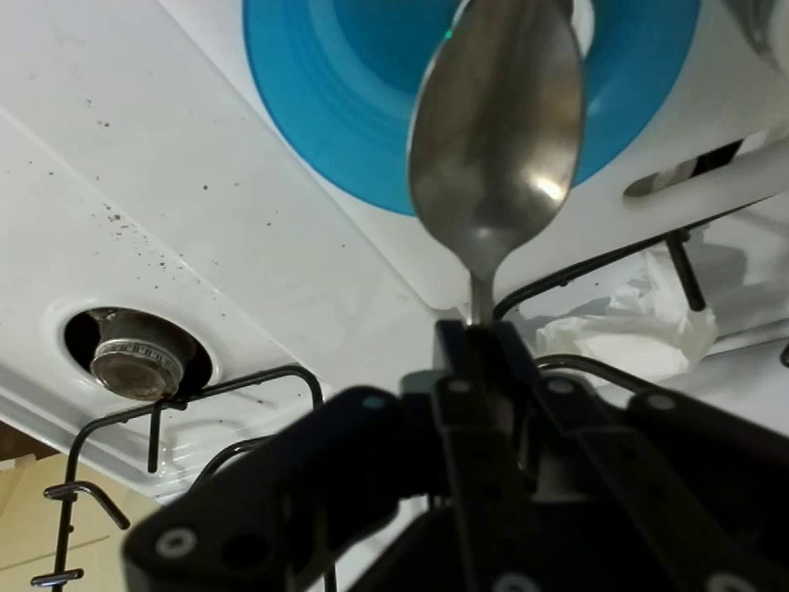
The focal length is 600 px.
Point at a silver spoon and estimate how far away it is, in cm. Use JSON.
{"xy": [499, 117], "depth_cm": 15.1}
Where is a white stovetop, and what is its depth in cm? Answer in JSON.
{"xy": [67, 122], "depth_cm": 26.0}
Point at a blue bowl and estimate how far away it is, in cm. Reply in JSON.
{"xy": [342, 52], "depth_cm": 21.1}
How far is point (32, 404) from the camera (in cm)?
46.5
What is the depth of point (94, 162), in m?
0.275
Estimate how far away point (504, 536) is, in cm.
7.7
